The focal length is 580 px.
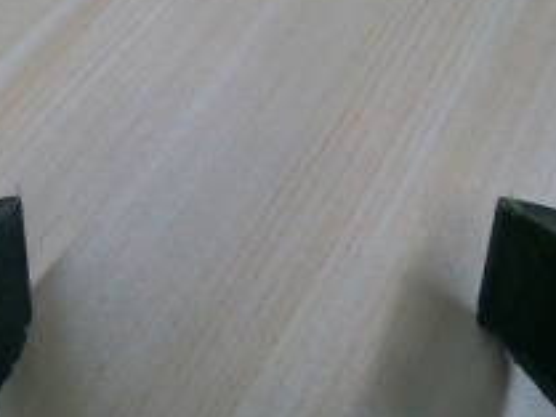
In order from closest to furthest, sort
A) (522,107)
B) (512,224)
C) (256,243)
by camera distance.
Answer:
(512,224), (256,243), (522,107)

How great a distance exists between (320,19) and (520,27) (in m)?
0.047

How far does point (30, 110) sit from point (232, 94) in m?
0.043

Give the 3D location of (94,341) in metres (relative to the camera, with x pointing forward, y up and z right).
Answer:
(0.097, -0.023, -0.032)

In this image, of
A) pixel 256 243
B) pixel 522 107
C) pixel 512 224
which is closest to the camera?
pixel 512 224

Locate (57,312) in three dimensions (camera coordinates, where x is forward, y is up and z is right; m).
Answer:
(0.099, -0.018, -0.039)

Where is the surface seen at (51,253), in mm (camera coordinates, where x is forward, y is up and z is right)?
(103, -8, -42)

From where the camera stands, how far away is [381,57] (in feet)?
0.437

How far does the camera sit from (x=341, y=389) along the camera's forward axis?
9.9 cm

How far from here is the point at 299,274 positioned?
0.353ft

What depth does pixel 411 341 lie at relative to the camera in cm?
10.5

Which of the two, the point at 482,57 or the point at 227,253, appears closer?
the point at 227,253

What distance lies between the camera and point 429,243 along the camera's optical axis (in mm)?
114

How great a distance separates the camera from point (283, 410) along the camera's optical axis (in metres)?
0.097

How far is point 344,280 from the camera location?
0.108 meters

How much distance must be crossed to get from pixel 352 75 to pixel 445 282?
0.049m

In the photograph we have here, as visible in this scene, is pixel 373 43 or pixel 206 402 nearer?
pixel 206 402

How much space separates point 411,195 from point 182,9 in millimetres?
68

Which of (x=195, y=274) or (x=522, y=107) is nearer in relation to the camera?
(x=195, y=274)

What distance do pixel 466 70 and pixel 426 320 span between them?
2.34 inches

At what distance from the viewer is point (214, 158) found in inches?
4.58

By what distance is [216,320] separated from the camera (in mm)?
102

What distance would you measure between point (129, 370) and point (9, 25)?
8.4 cm
